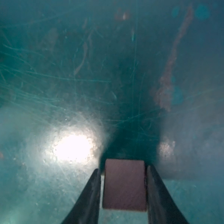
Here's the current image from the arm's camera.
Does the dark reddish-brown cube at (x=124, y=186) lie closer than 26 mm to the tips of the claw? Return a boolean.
true
